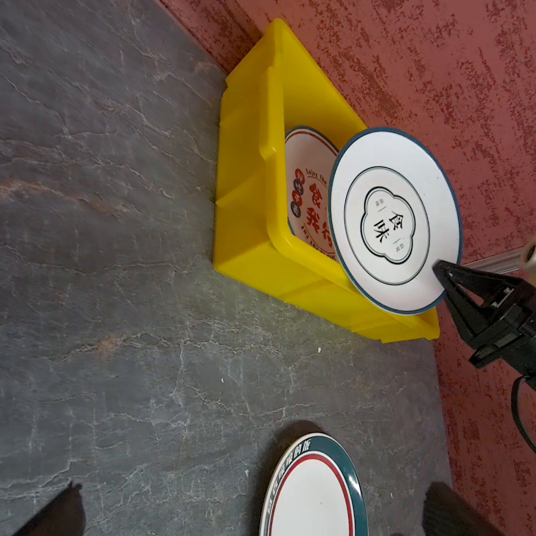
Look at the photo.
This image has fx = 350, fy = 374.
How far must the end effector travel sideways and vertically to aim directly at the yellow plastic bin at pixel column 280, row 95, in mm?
right: 23, then up: 106
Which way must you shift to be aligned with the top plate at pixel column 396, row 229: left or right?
right
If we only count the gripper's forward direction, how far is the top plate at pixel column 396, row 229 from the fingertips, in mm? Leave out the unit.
300
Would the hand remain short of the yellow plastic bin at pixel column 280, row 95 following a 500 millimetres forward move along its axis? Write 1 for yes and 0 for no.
0
